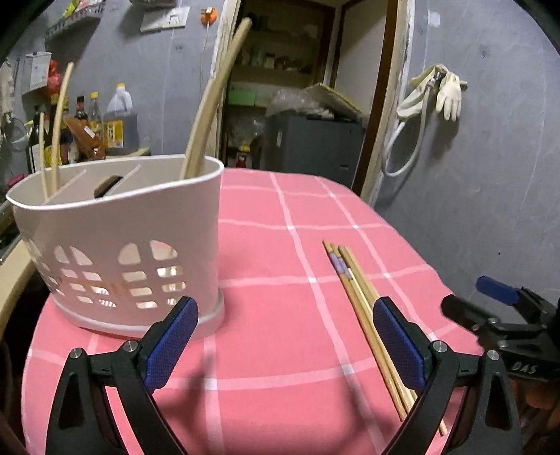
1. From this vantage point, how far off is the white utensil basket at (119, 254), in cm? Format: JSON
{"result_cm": 9.5}
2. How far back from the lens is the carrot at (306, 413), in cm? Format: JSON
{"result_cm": null}
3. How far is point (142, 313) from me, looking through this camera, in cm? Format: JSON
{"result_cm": 12.3}
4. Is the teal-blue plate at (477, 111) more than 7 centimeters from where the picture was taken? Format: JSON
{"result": null}
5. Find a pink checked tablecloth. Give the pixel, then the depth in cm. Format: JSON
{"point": [282, 355], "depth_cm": 15.2}
